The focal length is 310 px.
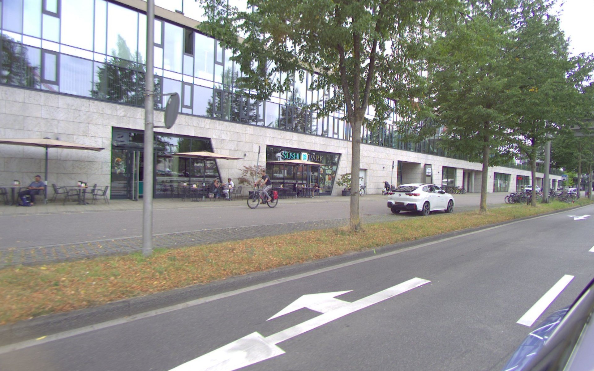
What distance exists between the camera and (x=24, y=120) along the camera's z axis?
45.2 feet

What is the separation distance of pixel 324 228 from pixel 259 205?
6611mm

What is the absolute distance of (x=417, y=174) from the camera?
3755cm

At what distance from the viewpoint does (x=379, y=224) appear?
9.83 m

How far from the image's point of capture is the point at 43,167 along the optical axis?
14223mm

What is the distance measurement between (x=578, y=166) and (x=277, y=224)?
47.2 m

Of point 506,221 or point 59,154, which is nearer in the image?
point 506,221

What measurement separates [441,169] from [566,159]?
12.6 meters

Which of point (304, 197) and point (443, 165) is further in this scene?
point (443, 165)

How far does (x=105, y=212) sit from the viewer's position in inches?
465

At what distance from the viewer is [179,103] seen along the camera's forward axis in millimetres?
4980

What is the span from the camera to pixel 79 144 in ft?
43.9

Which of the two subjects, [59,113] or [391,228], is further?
[59,113]

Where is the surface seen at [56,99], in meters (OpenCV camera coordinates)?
(-11.13, -3.74, 14.47)

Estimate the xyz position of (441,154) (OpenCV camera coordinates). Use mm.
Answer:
(19658, -3569, 40658)

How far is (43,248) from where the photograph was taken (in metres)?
6.53

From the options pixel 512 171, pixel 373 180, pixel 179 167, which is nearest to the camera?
pixel 179 167

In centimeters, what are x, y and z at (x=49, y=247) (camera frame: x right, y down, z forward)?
(-522, 135, 659)

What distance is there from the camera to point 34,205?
40.9ft

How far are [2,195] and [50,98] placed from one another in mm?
4616

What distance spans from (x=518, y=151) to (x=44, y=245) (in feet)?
90.1

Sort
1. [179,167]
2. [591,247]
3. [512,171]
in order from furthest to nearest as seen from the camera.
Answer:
[512,171]
[179,167]
[591,247]

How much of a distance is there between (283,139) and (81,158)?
41.9 ft
